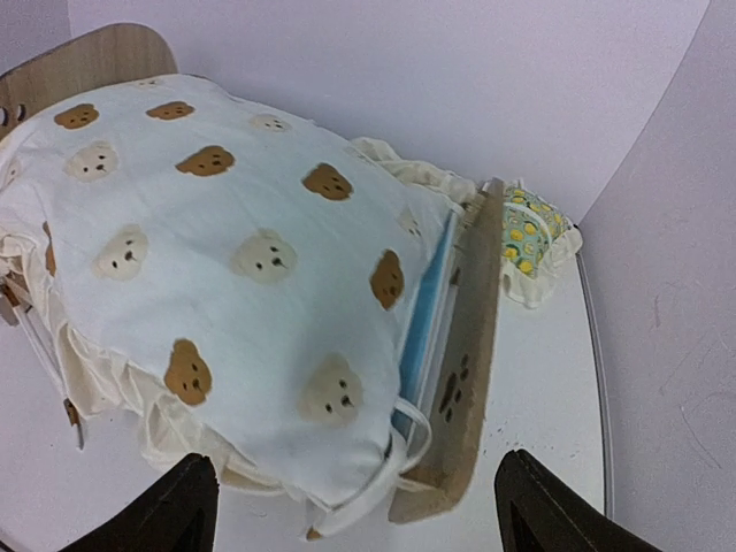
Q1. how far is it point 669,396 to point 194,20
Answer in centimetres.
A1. As the crow flies, point 669,396 to point 194,20 is 92.2 centimetres.

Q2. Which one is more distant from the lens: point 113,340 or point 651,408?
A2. Out of point 113,340 and point 651,408, the one further from the camera is point 651,408.

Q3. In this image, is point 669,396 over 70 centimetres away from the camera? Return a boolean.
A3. False

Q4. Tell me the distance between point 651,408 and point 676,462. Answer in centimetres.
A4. Taking depth into account, point 651,408 and point 676,462 are 8.6 centimetres apart.

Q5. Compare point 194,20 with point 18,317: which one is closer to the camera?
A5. When point 194,20 and point 18,317 are compared by distance to the camera, the closer is point 18,317.

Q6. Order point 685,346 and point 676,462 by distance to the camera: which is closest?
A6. Checking point 685,346 against point 676,462, the one with less depth is point 676,462.

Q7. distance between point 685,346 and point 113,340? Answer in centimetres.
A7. In the real scene, point 685,346 and point 113,340 are separated by 55.0 centimetres, point to point.

